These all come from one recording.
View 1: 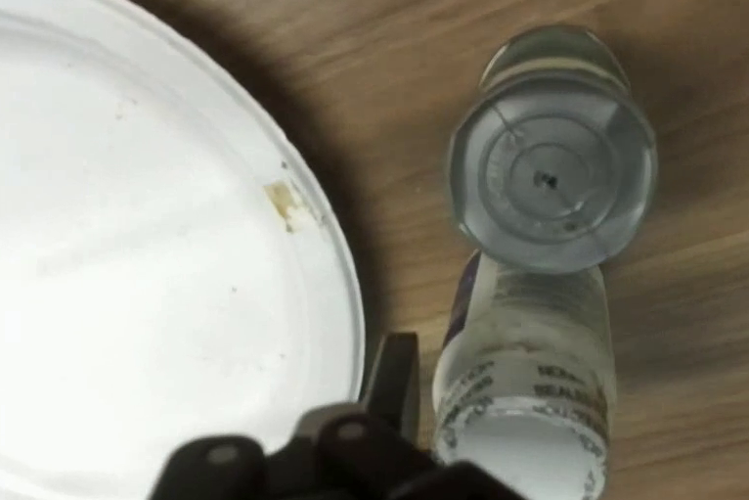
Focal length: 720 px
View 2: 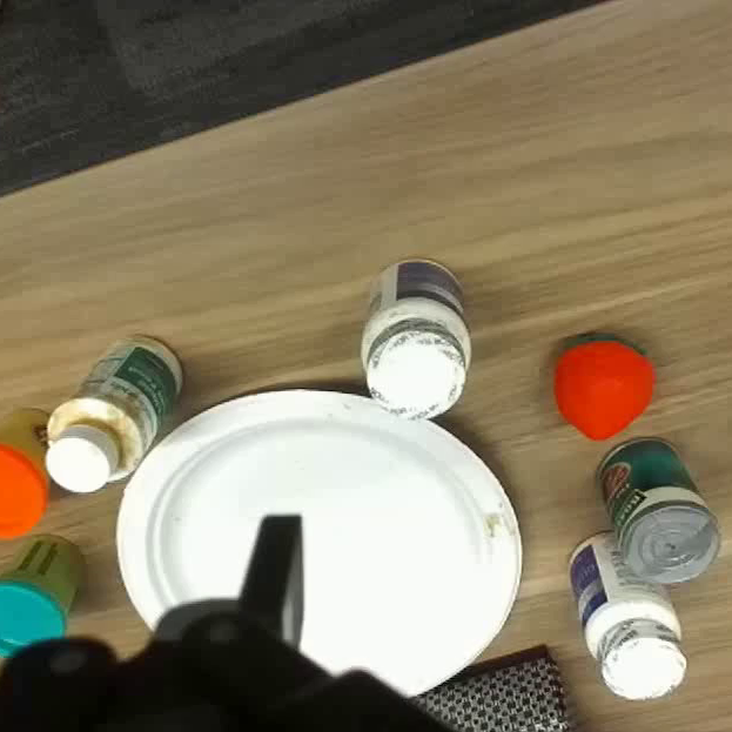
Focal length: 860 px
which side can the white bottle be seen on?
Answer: left
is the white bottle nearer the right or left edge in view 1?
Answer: right
